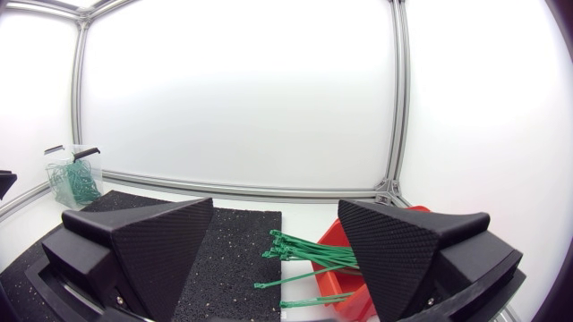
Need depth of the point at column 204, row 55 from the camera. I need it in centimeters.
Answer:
Around 56.7 centimeters.
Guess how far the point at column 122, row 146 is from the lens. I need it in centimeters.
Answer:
That's 64.1 centimeters.
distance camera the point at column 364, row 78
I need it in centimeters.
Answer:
About 57.1 centimeters.
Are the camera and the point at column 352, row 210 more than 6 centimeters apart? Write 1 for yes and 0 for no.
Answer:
1
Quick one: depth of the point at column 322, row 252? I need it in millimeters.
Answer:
Somewhere near 283 millimeters.
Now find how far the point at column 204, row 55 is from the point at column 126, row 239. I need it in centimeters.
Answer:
About 64.9 centimeters apart.
